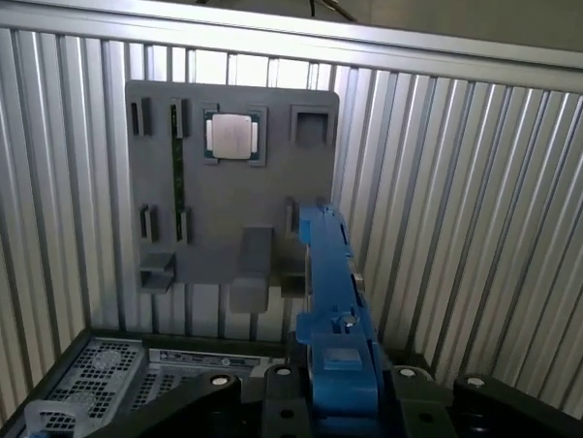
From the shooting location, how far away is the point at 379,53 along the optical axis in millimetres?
374

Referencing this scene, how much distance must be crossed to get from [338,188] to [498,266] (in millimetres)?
219

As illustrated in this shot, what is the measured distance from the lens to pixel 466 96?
394 mm

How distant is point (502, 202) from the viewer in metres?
0.43

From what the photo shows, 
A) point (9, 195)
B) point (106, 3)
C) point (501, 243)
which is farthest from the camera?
point (501, 243)

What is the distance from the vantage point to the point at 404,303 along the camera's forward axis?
46.1cm

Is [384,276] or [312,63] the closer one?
[312,63]

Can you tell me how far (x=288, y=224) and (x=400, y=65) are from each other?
0.19 m

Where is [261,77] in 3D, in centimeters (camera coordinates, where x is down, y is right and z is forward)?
(-13.9, -2.9, 37.6)

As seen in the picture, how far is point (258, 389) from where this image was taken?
11.4 centimetres

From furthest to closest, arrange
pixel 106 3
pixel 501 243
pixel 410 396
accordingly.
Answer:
pixel 501 243 > pixel 106 3 > pixel 410 396

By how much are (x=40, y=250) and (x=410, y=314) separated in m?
0.43

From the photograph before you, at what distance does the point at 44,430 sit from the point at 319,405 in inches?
12.27

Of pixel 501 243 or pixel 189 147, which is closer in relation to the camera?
pixel 189 147

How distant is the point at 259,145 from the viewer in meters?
0.39

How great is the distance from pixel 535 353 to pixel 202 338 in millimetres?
427

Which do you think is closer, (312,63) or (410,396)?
(410,396)

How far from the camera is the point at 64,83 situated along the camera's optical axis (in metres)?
0.37

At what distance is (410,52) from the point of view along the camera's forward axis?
0.38 metres

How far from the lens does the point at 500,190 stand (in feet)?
1.40

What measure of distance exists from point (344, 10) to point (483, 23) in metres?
0.41

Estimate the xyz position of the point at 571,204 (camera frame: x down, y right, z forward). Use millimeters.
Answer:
(-16, 320, 431)

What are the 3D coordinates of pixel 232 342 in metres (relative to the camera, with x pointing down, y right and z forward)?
(0.146, -0.069, 0.453)
